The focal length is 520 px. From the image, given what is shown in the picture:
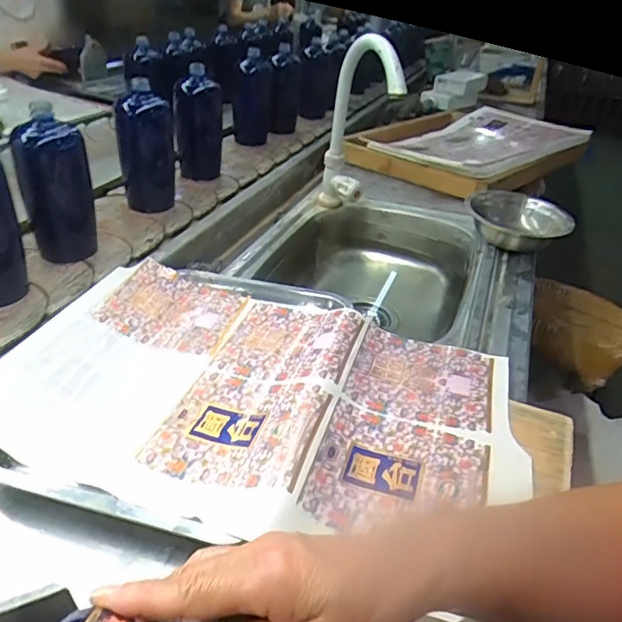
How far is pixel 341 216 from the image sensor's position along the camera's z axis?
98.3 centimetres

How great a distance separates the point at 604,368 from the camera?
1.064 metres

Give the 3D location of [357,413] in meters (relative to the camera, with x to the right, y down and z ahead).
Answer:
(0.044, 0.098, 0.496)

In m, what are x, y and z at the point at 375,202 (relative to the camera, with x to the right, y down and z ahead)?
(0.124, -0.211, 1.006)

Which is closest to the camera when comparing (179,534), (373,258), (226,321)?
(179,534)

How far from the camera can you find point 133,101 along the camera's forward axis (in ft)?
2.550

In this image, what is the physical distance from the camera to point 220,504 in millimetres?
398

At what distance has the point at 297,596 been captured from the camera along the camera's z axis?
0.746 ft

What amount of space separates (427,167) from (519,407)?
2.162ft

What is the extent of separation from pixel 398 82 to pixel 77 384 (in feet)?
1.795

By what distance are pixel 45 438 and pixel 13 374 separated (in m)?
0.082

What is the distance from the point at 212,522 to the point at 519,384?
34.8cm

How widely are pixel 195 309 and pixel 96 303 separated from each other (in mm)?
112

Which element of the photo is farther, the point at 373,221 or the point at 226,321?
the point at 373,221

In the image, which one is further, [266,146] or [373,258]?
[266,146]

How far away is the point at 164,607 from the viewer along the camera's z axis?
22.6 centimetres

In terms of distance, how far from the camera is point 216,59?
123.8 cm

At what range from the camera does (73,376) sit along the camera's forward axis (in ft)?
1.666

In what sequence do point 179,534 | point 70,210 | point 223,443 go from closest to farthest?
1. point 179,534
2. point 223,443
3. point 70,210

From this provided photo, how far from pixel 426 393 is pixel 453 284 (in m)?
0.364

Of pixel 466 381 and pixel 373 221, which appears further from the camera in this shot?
pixel 373 221

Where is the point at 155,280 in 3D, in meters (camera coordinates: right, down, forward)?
(-0.196, -0.039, 0.655)

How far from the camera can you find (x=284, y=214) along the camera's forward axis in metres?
0.923
